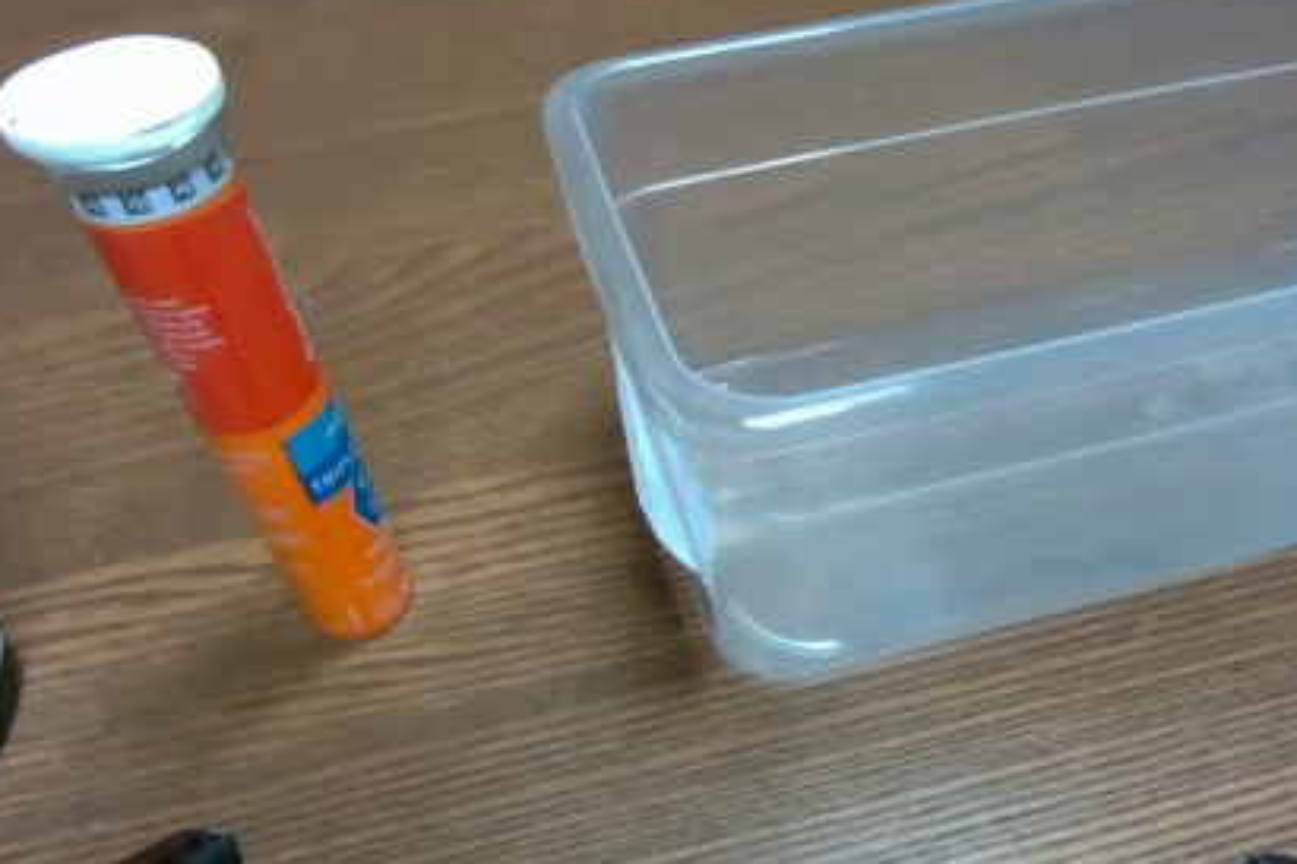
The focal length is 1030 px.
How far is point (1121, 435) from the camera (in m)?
0.204
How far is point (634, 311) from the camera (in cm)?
18.2
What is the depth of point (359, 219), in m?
0.382
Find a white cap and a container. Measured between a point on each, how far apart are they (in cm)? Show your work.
White cap: pixel (112, 99), depth ≈ 16.0 cm
Container: pixel (1140, 273), depth ≈ 34.3 cm
Difference in the image plane ≈ 23.5 cm
Depth difference = 34.3 − 16.0 = 18.3 cm
Total distance = √(difference in the image plane² + depth difference²) = √(23.5² + 18.3²) = 29.8 cm
